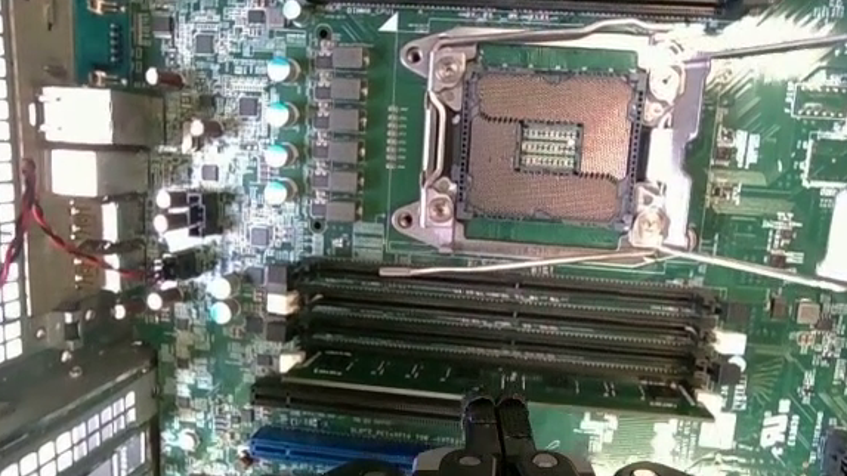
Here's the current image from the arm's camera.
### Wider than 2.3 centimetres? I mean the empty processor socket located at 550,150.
Yes.

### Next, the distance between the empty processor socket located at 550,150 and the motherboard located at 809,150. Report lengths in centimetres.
approx 8.3 centimetres

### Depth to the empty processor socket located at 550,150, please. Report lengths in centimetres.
Looks like 19.5 centimetres.

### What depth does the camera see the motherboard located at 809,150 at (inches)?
Around 7.4 inches.

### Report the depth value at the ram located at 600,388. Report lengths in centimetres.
The ram located at 600,388 sits about 19.5 centimetres away.

